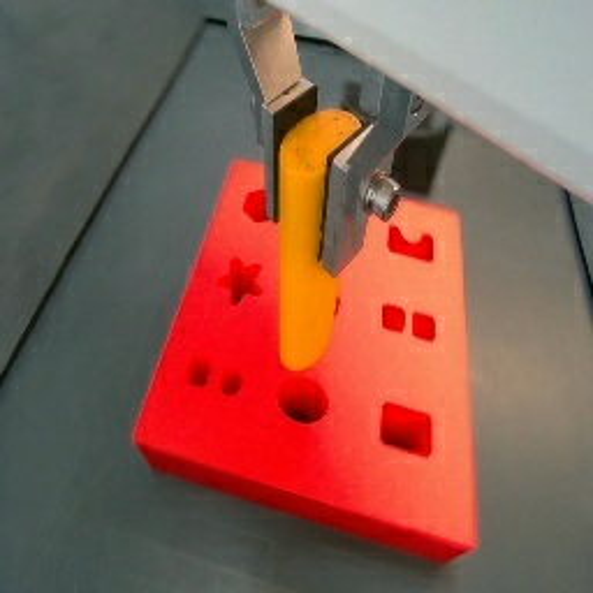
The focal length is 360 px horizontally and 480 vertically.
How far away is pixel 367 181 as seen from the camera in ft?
0.36

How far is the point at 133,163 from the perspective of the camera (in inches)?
17.34

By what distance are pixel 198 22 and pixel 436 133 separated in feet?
1.41

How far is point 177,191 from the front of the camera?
421 millimetres

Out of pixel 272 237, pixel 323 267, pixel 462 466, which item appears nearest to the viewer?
pixel 323 267

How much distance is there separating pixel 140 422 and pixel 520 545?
0.28 meters

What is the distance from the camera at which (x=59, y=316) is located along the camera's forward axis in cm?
34.0

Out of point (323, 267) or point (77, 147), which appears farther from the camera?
point (77, 147)

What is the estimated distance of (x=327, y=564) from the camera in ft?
0.85

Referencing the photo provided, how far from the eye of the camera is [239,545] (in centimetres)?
26.1

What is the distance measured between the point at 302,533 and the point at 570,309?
0.32m

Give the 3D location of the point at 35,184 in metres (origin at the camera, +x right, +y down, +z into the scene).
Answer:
(-0.250, -0.085, 0.355)

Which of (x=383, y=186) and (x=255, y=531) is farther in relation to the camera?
(x=255, y=531)

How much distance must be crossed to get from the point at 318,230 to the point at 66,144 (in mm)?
371

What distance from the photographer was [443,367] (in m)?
0.28

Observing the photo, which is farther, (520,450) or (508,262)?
(508,262)

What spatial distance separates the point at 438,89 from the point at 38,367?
35.9 centimetres

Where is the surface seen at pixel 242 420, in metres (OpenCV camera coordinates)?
(-0.033, 0.063, 0.252)

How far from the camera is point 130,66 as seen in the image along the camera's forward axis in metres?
0.47

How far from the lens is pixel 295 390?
0.28m

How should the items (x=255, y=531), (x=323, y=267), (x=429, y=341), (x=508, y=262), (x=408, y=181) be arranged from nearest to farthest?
1. (x=323, y=267)
2. (x=255, y=531)
3. (x=429, y=341)
4. (x=508, y=262)
5. (x=408, y=181)

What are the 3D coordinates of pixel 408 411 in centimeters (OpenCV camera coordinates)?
(8.6, 6.1, 26.2)

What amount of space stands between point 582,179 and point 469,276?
1.149 feet
